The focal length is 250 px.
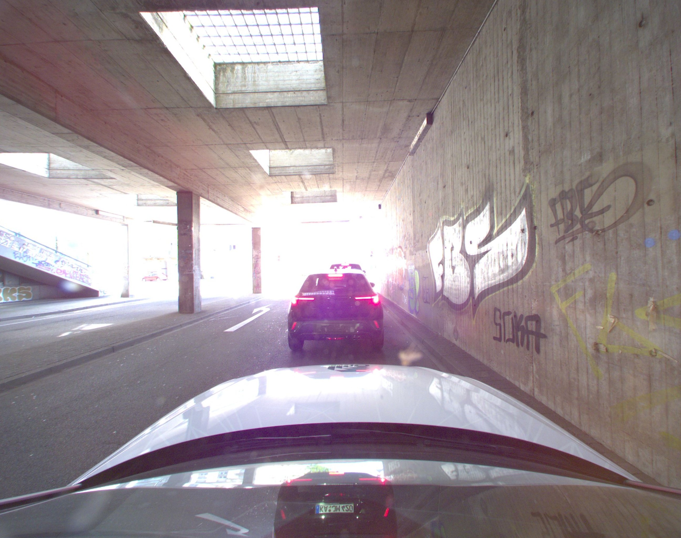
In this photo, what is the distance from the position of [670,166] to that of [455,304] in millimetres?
3335

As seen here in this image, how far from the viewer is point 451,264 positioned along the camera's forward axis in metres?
4.83

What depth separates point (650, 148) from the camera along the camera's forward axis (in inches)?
66.8

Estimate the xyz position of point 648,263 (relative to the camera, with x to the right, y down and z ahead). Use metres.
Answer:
(2.04, -0.03, 1.72)

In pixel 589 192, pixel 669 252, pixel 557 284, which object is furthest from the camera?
pixel 557 284

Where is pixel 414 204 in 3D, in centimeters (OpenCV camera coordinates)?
(197, -177, 725)

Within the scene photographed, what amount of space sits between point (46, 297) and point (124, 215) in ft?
20.0

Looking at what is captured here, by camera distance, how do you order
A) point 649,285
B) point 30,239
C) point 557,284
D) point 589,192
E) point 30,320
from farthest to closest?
point 30,239
point 30,320
point 557,284
point 589,192
point 649,285

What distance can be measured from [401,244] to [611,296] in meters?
7.01

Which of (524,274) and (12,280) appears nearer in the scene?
(524,274)

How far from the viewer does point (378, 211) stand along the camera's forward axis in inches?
564

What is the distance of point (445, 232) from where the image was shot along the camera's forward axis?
510 cm

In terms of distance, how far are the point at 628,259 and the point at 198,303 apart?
10033 millimetres

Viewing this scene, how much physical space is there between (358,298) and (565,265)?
2831mm

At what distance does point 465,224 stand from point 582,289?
2.23 m

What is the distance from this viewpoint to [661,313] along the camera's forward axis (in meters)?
1.66

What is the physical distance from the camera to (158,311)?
31.8 ft

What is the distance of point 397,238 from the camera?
956cm

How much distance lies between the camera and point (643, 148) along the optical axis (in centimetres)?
174

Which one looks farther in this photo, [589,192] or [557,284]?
[557,284]

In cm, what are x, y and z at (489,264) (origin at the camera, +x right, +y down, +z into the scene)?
(203, -4, 358)

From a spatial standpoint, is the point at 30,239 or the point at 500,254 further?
the point at 30,239

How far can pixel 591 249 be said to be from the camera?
2114 mm
